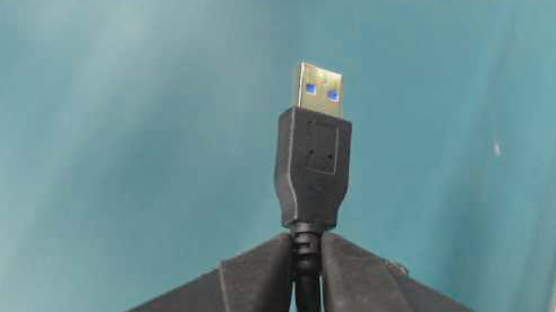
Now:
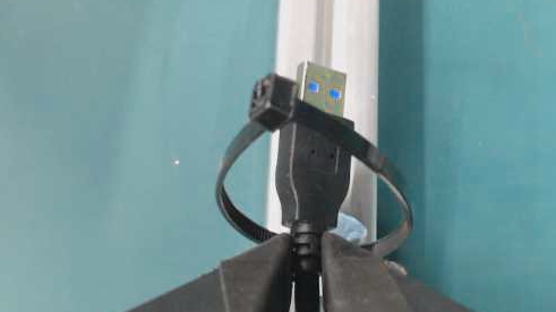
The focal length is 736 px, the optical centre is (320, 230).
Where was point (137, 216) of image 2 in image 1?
[457, 188]
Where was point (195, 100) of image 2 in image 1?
[523, 95]
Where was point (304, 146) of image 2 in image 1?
moved
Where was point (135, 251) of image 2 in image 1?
[450, 218]
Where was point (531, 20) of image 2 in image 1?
out of view
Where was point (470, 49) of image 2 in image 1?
out of view
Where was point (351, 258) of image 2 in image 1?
on the gripper
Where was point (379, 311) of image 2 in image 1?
on the gripper
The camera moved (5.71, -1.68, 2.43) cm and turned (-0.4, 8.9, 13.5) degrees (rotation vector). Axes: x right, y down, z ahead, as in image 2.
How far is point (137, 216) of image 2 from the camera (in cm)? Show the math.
In image 1: (457, 188)
Lens distortion: small
Corrected for the turn = (457, 188) rotated by (0.4, -8.9, -13.5) degrees = (328, 166)
Disparity in x = 328 − 137 = 191 px
Pixels from centre = 328 − 320 = 8 px
Depth = (focal length × move right − pixels from centre × move ahead) ÷ disparity = (736 × 5.71 − 8 × 2.43) ÷ 191 = (4202.56 − 19.44) ÷ 191 = 4183.12 ÷ 191 = 21.9 cm
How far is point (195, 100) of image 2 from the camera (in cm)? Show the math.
In image 1: (523, 95)
Lens distortion: small
Corrected for the turn = (523, 95) rotated by (0.4, -8.9, -13.5) degrees = (369, 64)
Disparity in x = 369 − 195 = 174 px
Pixels from centre = 369 − 320 = 49 px
Depth = (focal length × move right − pixels from centre × move ahead) ÷ disparity = (736 × 5.71 − 49 × 2.43) ÷ 174 = (4202.56 − 119.07) ÷ 174 = 4083.49 ÷ 174 = 23.5 cm
